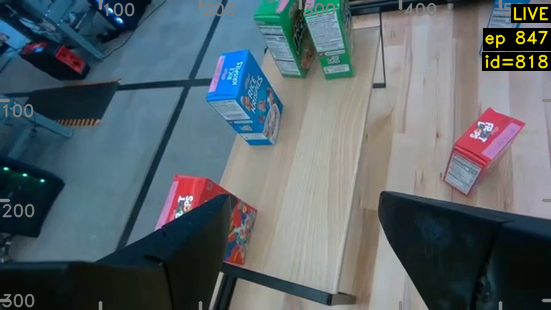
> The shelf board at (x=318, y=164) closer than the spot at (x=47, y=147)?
yes
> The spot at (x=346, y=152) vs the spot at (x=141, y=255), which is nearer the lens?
the spot at (x=141, y=255)
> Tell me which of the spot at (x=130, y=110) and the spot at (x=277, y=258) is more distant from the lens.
the spot at (x=130, y=110)
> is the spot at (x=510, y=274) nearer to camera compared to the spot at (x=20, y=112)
yes
